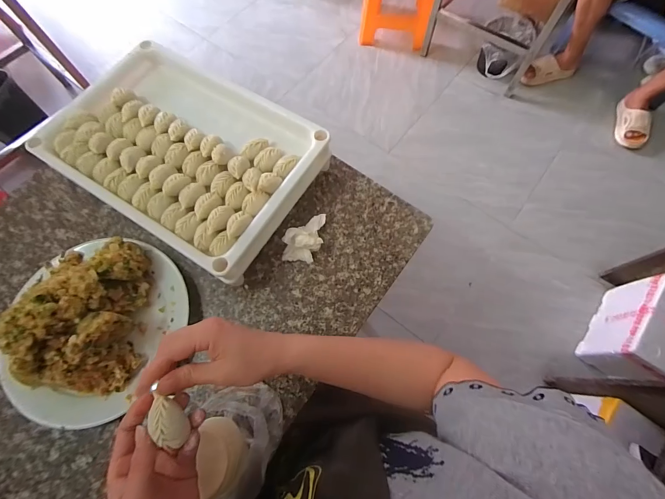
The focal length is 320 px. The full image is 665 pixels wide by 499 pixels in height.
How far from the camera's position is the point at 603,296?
1.16 m

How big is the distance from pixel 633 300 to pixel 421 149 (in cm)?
93.2

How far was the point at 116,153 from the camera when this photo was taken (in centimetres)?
47.3

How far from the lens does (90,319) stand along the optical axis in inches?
15.38

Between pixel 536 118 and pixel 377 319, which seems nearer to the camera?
pixel 377 319

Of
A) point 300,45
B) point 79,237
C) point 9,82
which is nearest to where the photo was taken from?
point 79,237

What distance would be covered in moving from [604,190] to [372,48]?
1.27 m

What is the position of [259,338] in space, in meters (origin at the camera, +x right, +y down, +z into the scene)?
(-0.067, 0.081, 0.293)

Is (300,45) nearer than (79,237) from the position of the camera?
No

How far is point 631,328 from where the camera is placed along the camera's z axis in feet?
3.08

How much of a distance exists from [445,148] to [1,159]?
1.79 metres

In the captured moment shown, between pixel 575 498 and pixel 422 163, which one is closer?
pixel 575 498

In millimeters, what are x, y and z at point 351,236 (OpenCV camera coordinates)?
(31, -20, 505)

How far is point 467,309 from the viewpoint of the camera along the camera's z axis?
1.19m

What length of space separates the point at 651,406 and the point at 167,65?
1234mm

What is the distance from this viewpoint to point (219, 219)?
1.398 feet

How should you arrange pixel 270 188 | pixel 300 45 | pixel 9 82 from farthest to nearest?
pixel 300 45
pixel 9 82
pixel 270 188

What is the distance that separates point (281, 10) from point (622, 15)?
62.77 inches

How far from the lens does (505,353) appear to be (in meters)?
1.15

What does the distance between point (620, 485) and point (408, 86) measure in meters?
1.70

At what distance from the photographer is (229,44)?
1692mm

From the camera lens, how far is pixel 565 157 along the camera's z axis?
139.2cm

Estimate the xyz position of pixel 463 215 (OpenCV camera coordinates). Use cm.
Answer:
(53.8, -14.0, 130.6)
